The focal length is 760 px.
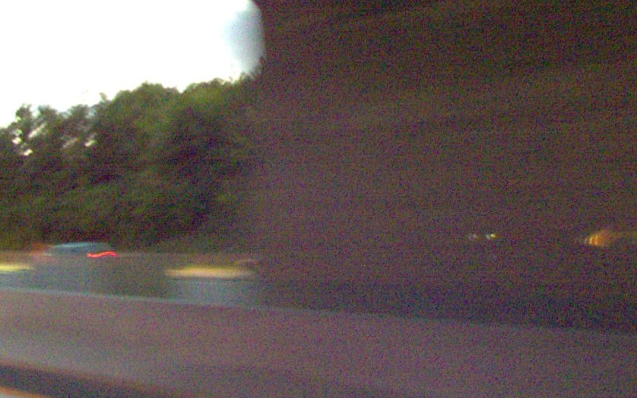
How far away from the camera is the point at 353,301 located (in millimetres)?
8905

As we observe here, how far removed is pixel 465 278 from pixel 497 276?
0.35m

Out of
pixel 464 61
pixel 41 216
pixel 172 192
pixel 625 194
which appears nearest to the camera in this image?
pixel 625 194

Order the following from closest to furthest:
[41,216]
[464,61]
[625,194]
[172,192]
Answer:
[625,194], [464,61], [172,192], [41,216]

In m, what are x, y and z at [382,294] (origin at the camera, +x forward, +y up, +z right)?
(8.74, -1.06, 0.72)

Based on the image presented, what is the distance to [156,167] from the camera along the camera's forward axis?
5318 cm

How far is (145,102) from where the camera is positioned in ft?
201

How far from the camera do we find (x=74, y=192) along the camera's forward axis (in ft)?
187

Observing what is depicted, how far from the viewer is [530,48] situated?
311 inches

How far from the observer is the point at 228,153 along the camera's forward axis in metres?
47.0

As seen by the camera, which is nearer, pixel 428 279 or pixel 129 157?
pixel 428 279

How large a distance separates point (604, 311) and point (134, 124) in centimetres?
5505

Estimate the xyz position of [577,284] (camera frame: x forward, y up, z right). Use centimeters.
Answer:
(750, -80, 244)

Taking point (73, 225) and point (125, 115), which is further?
point (125, 115)

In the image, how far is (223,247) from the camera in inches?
1763

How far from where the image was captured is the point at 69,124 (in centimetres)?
5953

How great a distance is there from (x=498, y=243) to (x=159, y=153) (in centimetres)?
4594

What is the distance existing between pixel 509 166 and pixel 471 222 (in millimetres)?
683

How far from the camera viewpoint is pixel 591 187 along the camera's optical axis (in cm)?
755

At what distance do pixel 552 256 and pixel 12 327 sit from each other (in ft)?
19.3

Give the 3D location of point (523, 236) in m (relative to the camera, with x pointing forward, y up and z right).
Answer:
(7.91, -0.37, 2.05)

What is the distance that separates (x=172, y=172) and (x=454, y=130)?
1760 inches

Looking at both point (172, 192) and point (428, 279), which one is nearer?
point (428, 279)
